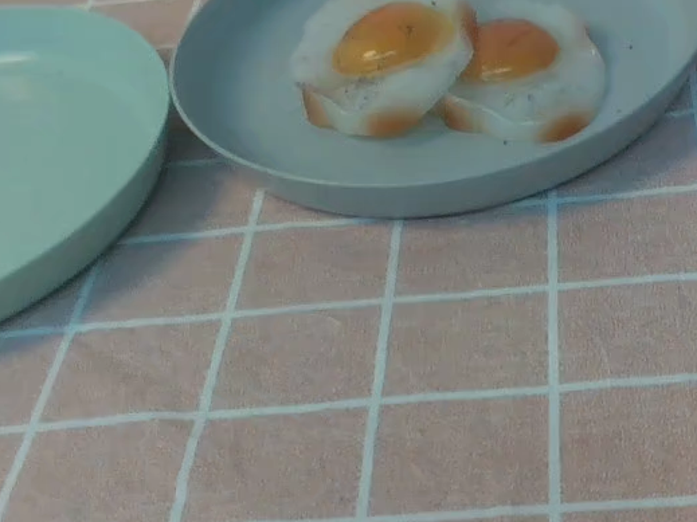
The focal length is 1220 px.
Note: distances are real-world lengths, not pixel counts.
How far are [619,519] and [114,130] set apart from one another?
0.246 meters

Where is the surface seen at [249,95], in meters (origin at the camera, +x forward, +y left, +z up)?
(0.445, 0.034, 0.058)

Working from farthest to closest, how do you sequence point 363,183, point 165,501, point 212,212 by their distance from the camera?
1. point 212,212
2. point 363,183
3. point 165,501

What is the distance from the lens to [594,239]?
354mm

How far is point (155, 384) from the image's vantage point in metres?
0.347

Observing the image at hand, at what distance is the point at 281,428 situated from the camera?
0.323 meters

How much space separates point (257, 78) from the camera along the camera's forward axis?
453mm

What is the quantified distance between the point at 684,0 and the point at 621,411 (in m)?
0.185

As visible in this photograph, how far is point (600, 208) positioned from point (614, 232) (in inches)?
0.47

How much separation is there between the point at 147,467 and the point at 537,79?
187 mm

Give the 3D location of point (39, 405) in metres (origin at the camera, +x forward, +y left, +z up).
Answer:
(0.351, 0.086, -0.041)

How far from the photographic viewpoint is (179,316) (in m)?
0.368

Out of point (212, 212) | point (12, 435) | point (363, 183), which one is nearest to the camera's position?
point (12, 435)

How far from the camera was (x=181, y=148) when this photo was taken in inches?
17.17

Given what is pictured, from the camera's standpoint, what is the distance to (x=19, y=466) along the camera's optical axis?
13.17 inches

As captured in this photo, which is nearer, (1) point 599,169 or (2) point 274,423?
(2) point 274,423

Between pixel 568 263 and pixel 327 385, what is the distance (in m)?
0.079

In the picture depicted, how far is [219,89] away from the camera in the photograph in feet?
1.460

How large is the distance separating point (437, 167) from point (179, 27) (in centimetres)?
15.8

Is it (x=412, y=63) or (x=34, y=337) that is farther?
(x=412, y=63)

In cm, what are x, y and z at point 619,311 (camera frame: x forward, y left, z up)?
(32.8, -7.4, -1.4)

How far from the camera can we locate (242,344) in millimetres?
352

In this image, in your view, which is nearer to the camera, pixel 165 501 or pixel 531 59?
pixel 165 501
